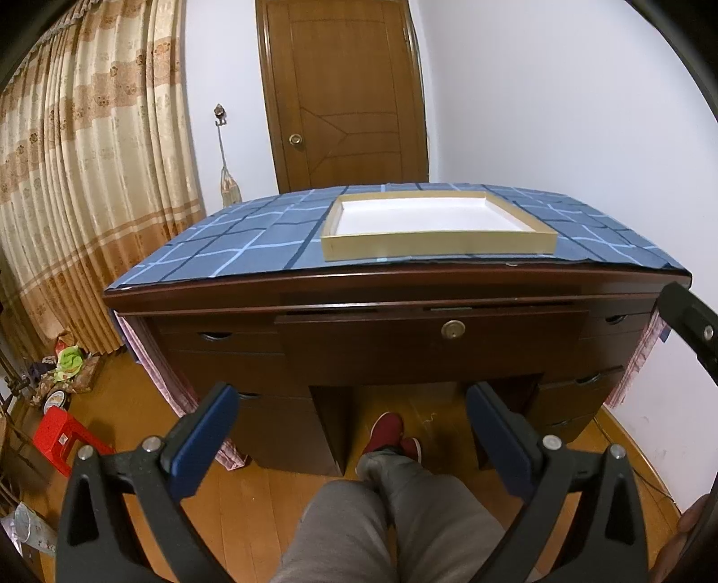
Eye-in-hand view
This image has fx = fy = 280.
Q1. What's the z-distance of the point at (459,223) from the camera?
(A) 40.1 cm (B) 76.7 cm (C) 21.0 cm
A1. (A) 40.1 cm

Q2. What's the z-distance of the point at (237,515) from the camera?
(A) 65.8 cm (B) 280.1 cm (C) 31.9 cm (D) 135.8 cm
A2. (A) 65.8 cm

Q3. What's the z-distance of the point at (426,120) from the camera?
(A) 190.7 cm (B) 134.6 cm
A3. (B) 134.6 cm

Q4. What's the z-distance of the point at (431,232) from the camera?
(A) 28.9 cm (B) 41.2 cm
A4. (A) 28.9 cm

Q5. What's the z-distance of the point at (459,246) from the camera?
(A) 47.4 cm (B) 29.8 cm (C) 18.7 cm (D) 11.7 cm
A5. (B) 29.8 cm

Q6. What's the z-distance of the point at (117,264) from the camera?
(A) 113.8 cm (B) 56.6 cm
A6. (A) 113.8 cm

